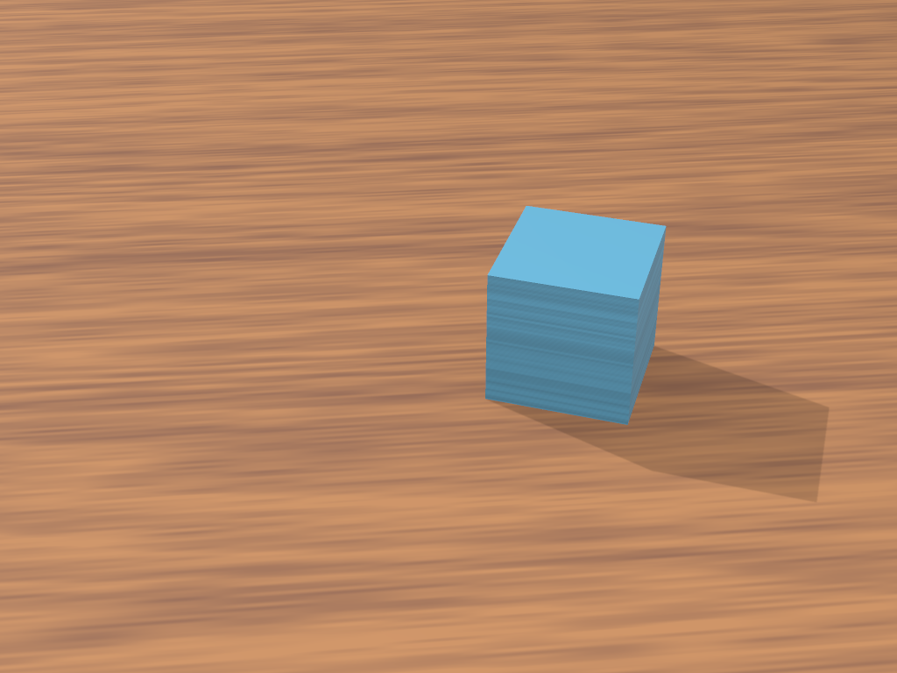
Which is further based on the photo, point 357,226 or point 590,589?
point 357,226

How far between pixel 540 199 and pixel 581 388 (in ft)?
0.377

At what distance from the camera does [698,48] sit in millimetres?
536

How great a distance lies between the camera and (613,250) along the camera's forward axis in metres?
0.331

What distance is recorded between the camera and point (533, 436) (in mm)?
329

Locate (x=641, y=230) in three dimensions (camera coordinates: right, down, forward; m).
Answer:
(0.048, -0.026, 0.339)

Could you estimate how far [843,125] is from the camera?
476mm

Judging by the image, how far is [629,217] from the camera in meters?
0.421

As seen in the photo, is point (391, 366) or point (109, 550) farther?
point (391, 366)

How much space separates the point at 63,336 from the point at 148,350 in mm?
25

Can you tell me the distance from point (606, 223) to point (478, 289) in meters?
0.056

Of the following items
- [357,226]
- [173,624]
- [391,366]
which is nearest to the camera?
[173,624]

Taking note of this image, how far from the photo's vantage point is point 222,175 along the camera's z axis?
0.445 meters

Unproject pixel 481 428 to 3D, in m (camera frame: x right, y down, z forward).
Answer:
(0.008, 0.023, 0.331)

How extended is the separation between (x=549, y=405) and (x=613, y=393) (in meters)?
0.017

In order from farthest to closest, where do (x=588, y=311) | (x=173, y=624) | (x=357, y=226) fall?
(x=357, y=226) → (x=588, y=311) → (x=173, y=624)

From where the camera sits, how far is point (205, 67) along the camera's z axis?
0.522 metres

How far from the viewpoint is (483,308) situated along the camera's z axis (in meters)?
0.377

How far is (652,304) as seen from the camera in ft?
1.116

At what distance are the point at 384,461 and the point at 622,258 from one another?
2.96 inches

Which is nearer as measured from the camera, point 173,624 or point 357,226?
point 173,624

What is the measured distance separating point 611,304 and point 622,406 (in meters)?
0.029

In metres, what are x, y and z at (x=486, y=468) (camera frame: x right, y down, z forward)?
(0.009, 0.031, 0.319)
